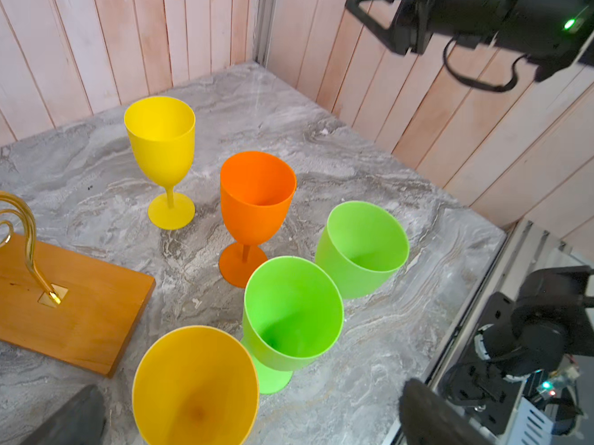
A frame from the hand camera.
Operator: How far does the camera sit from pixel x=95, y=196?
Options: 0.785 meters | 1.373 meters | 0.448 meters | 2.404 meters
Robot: 0.448 meters
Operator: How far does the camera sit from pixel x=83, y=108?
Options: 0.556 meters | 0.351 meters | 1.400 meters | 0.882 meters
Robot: 0.556 meters
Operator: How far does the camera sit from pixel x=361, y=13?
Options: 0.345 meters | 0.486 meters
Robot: 0.345 meters
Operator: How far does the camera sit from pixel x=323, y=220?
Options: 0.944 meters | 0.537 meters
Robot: 0.537 meters
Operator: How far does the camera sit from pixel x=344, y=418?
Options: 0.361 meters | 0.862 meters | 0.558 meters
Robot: 0.361 meters
